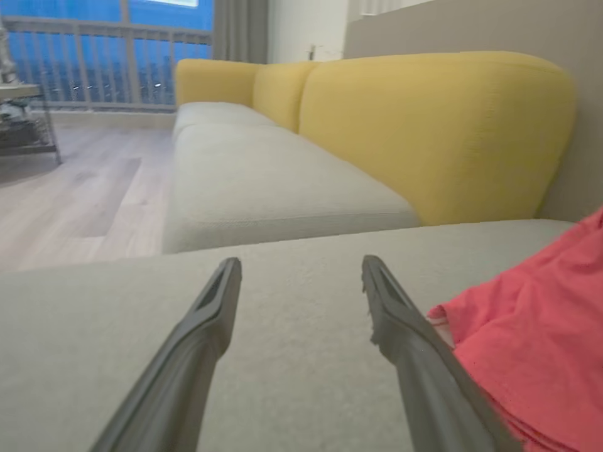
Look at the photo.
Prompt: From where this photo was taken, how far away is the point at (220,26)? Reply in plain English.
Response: The depth of the point at (220,26) is 291.2 cm.

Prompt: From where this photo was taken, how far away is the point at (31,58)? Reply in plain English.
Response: The depth of the point at (31,58) is 259.1 cm.

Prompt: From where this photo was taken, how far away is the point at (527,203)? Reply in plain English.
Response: The depth of the point at (527,203) is 74.3 cm.

